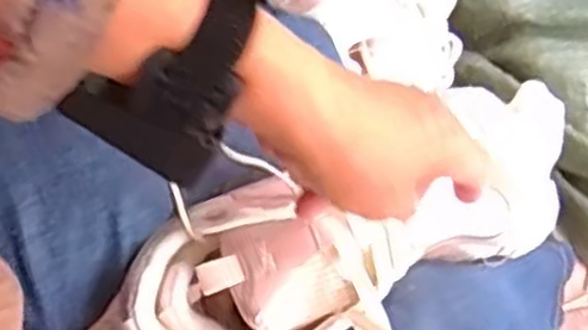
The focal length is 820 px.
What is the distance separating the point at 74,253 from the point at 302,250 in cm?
12.2

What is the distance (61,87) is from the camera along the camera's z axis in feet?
0.986

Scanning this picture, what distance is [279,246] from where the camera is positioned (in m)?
0.436

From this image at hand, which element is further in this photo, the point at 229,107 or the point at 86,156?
the point at 86,156

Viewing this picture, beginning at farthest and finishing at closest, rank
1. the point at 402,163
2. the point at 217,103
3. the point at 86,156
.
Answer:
the point at 86,156 > the point at 402,163 > the point at 217,103

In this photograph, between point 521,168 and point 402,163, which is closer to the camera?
point 402,163

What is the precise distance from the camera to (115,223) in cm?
43.6

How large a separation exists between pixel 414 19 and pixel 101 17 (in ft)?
1.202

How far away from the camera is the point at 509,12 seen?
825 millimetres

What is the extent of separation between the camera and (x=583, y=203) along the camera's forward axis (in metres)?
0.780

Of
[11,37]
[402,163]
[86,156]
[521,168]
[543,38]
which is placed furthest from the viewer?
[543,38]

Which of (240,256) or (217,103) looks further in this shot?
(240,256)

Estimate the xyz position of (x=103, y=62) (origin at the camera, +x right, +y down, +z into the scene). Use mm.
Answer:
(-67, -36, 286)

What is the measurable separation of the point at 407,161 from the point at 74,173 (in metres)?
0.189

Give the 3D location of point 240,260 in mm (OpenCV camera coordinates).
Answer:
(-29, 51, 437)

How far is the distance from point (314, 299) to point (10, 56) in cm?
22.1

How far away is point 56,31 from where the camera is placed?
0.268 metres

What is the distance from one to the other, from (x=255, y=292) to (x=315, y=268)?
0.111 feet

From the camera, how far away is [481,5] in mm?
847

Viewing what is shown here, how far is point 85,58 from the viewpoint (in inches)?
11.20

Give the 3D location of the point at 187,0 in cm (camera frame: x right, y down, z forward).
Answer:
(-3.6, -5.6, 27.9)

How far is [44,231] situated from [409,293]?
0.200 metres

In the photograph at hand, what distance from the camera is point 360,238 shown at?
44.1cm
